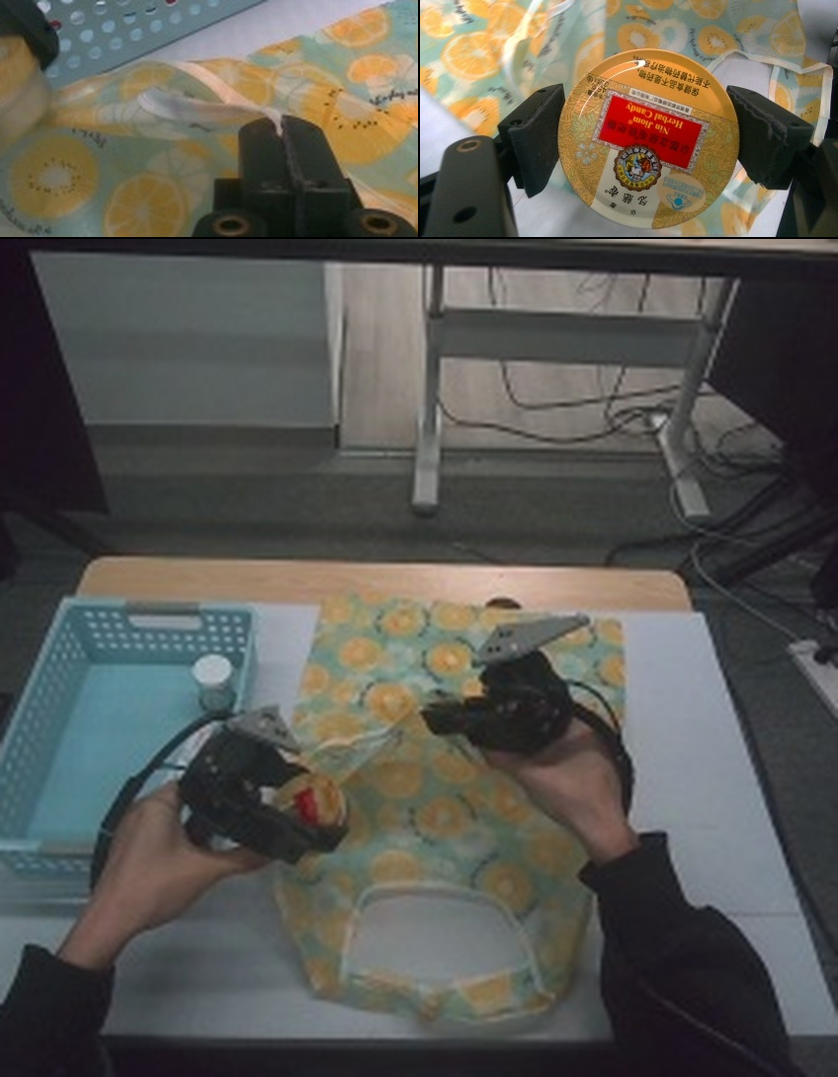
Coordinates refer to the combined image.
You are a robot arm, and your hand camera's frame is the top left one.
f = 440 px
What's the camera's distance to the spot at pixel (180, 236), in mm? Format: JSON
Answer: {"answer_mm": 232}
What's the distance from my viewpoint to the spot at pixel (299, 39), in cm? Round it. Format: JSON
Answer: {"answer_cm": 30}
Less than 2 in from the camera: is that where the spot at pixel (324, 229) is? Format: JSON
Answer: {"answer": false}
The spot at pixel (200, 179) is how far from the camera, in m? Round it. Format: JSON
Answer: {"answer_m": 0.25}
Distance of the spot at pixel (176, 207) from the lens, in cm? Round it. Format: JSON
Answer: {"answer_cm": 24}
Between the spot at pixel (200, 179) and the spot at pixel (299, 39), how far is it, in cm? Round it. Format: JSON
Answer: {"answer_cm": 12}
